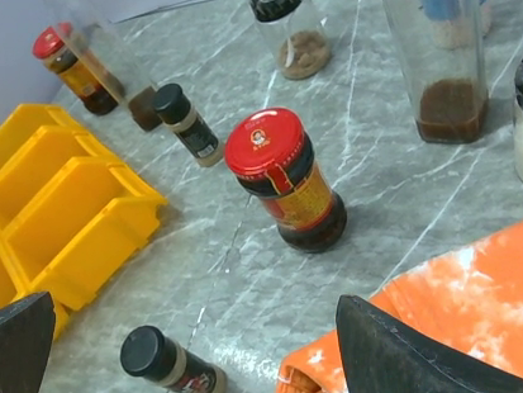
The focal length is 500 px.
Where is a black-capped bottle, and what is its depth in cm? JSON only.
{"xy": [172, 107], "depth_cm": 53.3}
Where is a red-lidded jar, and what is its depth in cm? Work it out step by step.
Location: (269, 150)
Edges: (258, 198), (317, 167)
Span in the image = √((317 − 258)² + (198 − 167)²) = 67 px
Actual span ≈ 5.4 cm
Distance from the camera = focal length × actual span ÷ span in the image = 500 × 5.4 ÷ 67 = 40.3 cm
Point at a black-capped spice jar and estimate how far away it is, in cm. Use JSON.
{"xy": [153, 356], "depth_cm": 37.3}
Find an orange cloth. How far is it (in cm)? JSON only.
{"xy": [513, 299], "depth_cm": 33.2}
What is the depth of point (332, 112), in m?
0.55
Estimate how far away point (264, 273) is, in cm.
49.2
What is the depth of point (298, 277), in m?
0.47
